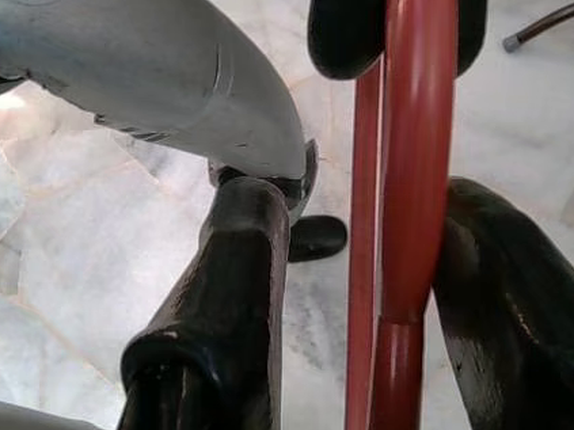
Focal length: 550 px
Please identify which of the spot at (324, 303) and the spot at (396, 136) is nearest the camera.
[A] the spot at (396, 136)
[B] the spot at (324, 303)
[A]
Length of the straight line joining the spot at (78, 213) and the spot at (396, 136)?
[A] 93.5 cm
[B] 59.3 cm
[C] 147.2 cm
[A]
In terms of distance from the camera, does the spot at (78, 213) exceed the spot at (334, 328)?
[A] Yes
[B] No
[A]
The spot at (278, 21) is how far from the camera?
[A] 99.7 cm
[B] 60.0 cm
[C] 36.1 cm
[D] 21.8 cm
[A]
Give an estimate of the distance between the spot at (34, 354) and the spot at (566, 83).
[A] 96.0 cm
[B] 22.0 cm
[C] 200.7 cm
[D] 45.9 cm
[A]
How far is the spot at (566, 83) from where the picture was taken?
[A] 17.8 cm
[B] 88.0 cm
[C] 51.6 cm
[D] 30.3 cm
[B]
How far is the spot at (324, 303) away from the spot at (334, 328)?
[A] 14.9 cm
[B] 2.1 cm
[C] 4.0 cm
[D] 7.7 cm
[C]
